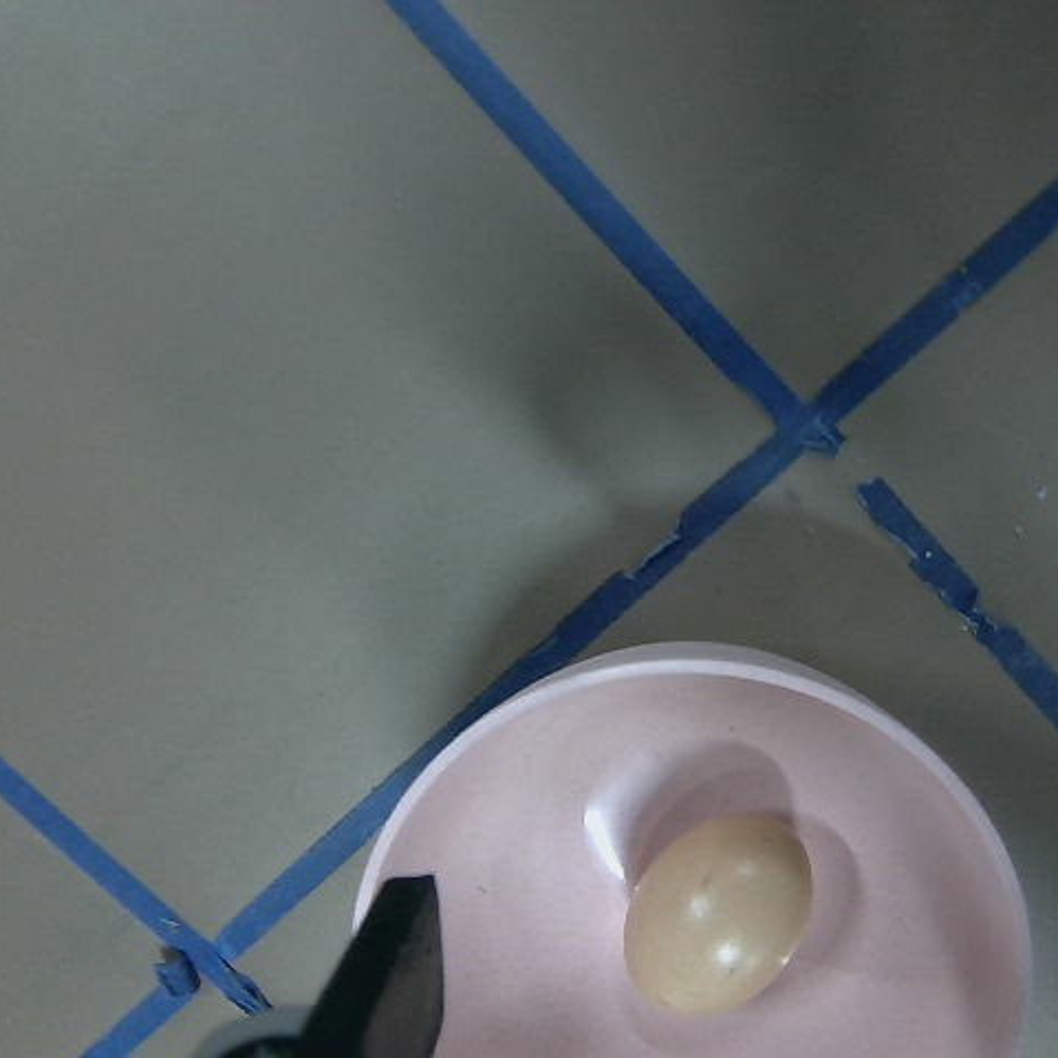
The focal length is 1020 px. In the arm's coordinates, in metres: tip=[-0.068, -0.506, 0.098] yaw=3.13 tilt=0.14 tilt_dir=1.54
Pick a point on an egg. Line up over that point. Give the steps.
Egg: pixel (719, 913)
Where the gripper would land: (717, 679)
Gap right in the image ≈ 0.000 m
Gap up in the image ≈ -0.044 m
Image right, in the arm's axes = (cos(yaw), sin(yaw)) = (cos(3.13), sin(3.13)) = (-1.000, 0.012)
Image up, in the arm's axes = (-sin(yaw), cos(yaw)) = (-0.012, -1.000)
Move = gap right × image right + gap up × image up = 0.000 × (-1.000, 0.012) + (-0.044) × (-0.012, -1.000) = (0.001, 0.044) m
New position = tip + move = (-0.068, -0.506) + (0.001, 0.044) = (-0.067, -0.462) m
Length of the move = √(0.001² + 0.044²) = 0.044 m
Lined up already (within 0.02 m)? 0.044 ≥ 0.02, so no
